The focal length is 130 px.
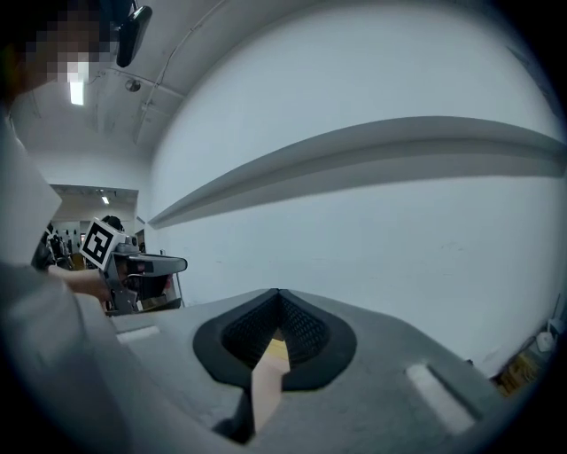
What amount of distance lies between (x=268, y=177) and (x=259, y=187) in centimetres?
7.5

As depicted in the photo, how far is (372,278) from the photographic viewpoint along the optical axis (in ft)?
1.44

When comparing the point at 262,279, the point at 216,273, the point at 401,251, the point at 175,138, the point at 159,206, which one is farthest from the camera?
the point at 159,206

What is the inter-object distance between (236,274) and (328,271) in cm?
56.5

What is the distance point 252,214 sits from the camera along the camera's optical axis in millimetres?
707

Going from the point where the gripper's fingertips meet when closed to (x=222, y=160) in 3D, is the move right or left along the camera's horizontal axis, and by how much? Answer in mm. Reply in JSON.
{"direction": "left", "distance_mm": 290}

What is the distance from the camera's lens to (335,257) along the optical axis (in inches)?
20.02

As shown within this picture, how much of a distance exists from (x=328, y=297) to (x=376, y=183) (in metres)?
0.50

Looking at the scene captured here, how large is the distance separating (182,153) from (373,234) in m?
1.42

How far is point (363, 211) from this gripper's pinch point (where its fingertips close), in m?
0.47

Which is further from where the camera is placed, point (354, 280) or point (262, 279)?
point (262, 279)

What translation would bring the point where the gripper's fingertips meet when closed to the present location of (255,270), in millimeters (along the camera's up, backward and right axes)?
(-195, -611, -146)

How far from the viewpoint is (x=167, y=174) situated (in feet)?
3.57

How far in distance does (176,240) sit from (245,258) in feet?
3.85

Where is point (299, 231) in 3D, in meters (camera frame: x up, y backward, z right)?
(-0.028, -0.580, 0.073)

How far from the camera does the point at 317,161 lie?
1.717 ft

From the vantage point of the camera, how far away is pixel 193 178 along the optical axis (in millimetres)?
747

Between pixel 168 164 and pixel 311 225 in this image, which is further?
pixel 168 164

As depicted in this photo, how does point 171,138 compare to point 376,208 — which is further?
point 171,138

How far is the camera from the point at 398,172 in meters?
0.38

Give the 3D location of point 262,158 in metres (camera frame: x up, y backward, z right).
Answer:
(0.262, -0.488, -0.080)

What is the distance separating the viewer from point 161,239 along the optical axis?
172.7 centimetres

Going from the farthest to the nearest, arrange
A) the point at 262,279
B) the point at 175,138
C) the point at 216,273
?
the point at 175,138, the point at 216,273, the point at 262,279

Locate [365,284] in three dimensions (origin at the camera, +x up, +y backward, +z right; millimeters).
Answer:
(-229, -450, 320)

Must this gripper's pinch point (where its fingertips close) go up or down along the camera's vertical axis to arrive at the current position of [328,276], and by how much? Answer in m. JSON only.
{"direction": "down", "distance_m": 0.159}

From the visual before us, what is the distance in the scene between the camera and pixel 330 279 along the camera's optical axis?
1.706ft

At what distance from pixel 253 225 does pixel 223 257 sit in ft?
1.19
